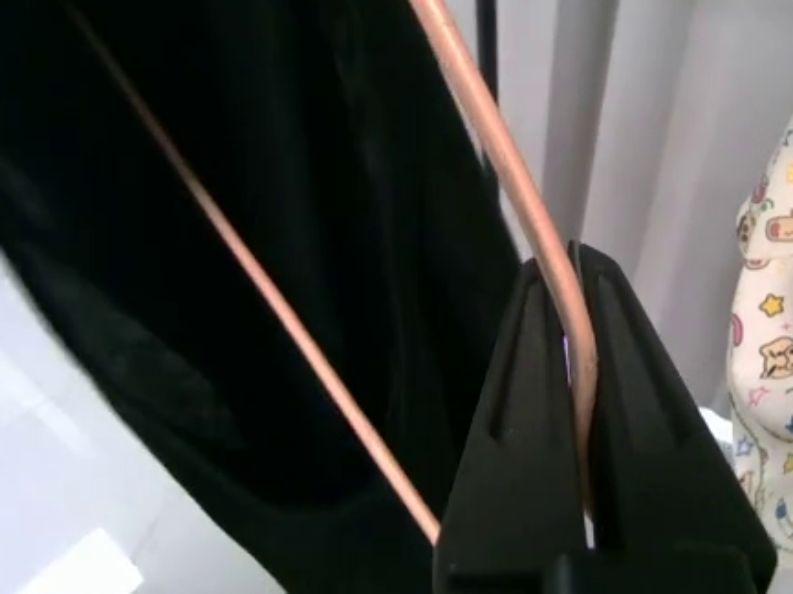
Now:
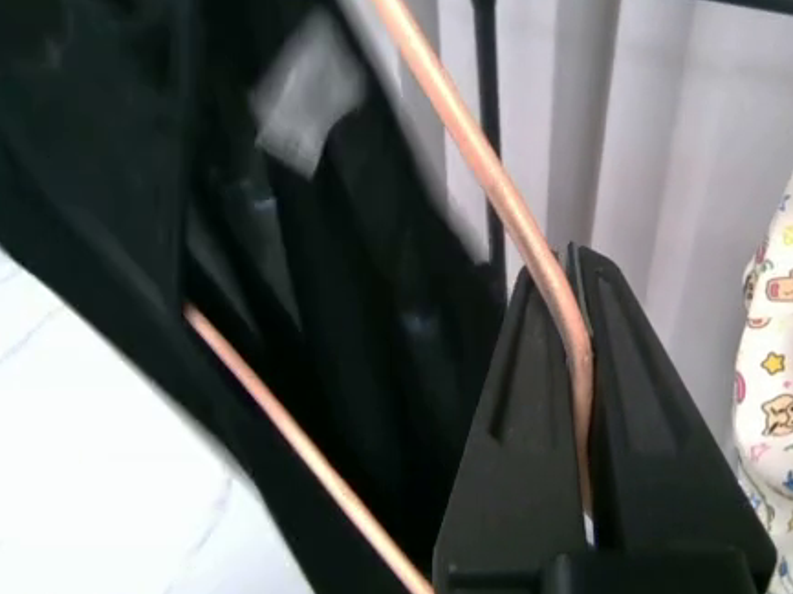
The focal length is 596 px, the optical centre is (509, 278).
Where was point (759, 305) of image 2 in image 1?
[757, 245]
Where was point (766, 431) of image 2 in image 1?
[764, 374]
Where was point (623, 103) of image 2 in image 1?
[627, 38]
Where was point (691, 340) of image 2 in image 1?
[687, 287]
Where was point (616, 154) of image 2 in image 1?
[617, 93]
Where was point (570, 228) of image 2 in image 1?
[567, 173]
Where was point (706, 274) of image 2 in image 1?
[705, 220]
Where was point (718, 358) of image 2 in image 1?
[714, 306]
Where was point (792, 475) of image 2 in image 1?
out of view
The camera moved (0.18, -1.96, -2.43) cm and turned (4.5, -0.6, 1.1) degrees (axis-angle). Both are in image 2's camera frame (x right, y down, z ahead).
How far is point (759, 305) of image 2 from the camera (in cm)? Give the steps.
In image 1: (757, 245)
Lens distortion: small
Without the rotation = (757, 245) rotated by (-4.5, 0.6, -1.1) degrees = (764, 287)
Parallax in y = 287 - 305 = -18 px
Pixels from centre = 287 - 278 = 9 px
Depth = (focal length * move down - pixels from centre * move ahead) / parallax = (596 * (-1.96) - 9 * (-2.43)) / (-18) = (-1168.16 - (-21.87)) / (-18) = -1146.29 / (-18) = 63.7 cm
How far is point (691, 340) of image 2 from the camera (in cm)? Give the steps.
In image 1: (687, 287)
Lens distortion: small
Without the rotation = (687, 287) rotated by (-4.5, 0.6, -1.1) degrees = (695, 331)
Parallax in y = 331 - 340 = -9 px, too small to triangulate
Estimated depth ~ 121.5 cm
